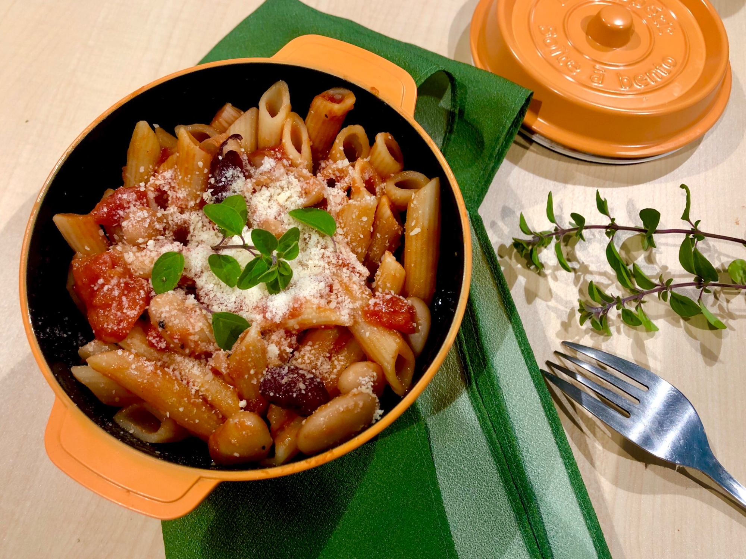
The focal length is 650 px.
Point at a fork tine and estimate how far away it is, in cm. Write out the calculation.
Location: (618, 364)
Opposite edges: (562, 342), (661, 381)
Size in pixels = √((661 − 562)² + (381 − 342)²) = 106 px
Physical size ≈ 4.3 cm
Depth = focal length × physical size ÷ size in pixels = 650 × 4.3 ÷ 106 = 26.4 cm
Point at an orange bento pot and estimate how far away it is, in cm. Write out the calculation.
Location: (150, 468)
Opposite edges: (72, 475), (400, 68)
Size in pixels = √((400 − 72)² + (475 − 68)²) = 523 px
Physical size ≈ 16.3 cm
Depth = focal length × physical size ÷ size in pixels = 650 × 16.3 ÷ 523 = 20.3 cm
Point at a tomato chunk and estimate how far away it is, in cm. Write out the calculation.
Location: (109, 294)
Opposite edges: (93, 255), (126, 336)
Size in pixels = √((126 − 93)² + (336 − 255)²) = 87 px
Physical size ≈ 2.9 cm
Depth = focal length × physical size ÷ size in pixels = 650 × 2.9 ÷ 87 = 21.7 cm
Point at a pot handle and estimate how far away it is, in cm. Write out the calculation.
Location: (120, 468)
Opposite edges: (45, 430), (196, 505)
Size in pixels = √((196 − 45)² + (505 − 430)²) = 169 px
Physical size ≈ 5.1 cm
Depth = focal length × physical size ÷ size in pixels = 650 × 5.1 ÷ 169 = 19.6 cm
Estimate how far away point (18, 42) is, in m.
0.327
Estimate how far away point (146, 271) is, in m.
0.219
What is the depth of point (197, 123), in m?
0.257
